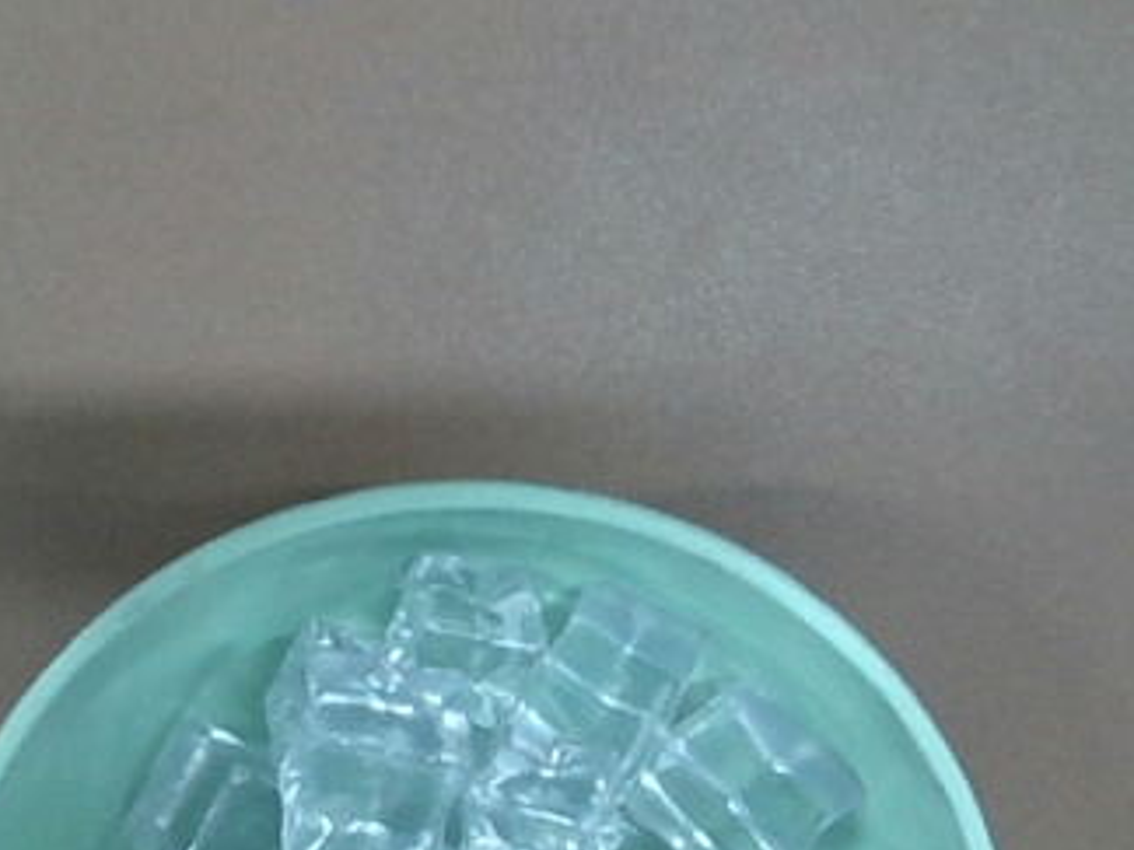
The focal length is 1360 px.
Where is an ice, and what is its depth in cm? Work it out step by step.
Position in the image: (740, 788)
Edge pixels: (674, 847), (810, 732)
Apparent size = √((810 - 674)² + (847 - 732)²) = 178 px
Physical size ≈ 2.5 cm
Depth = focal length · physical size / apparent size = 1360 · 2.5 / 178 = 19.1 cm
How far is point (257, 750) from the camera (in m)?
0.19
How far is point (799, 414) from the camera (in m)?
0.21
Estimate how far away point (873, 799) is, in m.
0.18
